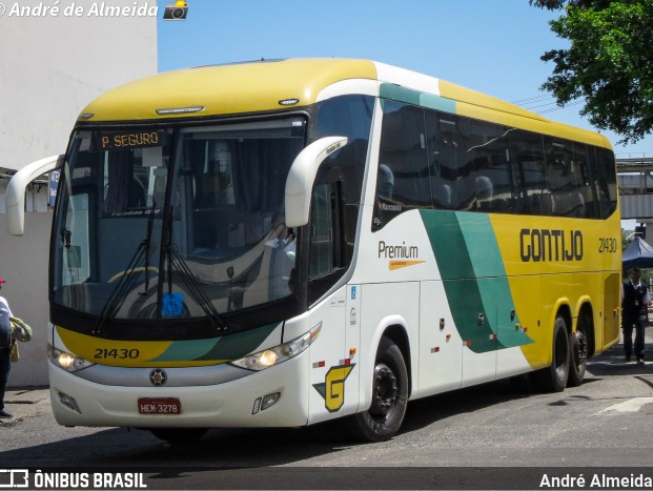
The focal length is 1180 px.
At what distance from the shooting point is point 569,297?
17.2m

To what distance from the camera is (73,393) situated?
410 inches

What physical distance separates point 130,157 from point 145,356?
1.82 meters

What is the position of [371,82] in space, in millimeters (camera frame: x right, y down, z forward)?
(445, -1604, 11629)

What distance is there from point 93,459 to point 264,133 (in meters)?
3.47

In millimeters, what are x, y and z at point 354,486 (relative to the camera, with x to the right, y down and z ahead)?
(214, 1811, 8880)

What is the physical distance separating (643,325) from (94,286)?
49.4ft

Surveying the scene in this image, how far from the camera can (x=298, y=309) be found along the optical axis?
393 inches

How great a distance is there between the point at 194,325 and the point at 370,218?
222 centimetres

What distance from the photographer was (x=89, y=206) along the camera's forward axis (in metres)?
10.7

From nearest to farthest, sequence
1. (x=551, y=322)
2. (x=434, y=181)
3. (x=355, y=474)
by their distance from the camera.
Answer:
(x=355, y=474) < (x=434, y=181) < (x=551, y=322)

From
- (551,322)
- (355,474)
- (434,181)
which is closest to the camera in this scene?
(355,474)

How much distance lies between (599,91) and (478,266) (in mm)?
10698

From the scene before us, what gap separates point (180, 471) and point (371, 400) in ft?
6.99

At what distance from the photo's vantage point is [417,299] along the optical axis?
486 inches

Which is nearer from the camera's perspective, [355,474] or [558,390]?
[355,474]

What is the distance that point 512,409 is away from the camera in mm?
14619

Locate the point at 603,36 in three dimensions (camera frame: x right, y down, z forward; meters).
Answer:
(5.21, -3.95, 22.28)

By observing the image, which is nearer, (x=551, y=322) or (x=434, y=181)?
(x=434, y=181)

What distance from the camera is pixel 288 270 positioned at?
1001cm

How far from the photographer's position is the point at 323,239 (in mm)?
10477

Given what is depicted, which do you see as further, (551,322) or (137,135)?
(551,322)

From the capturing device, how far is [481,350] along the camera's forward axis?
45.9ft
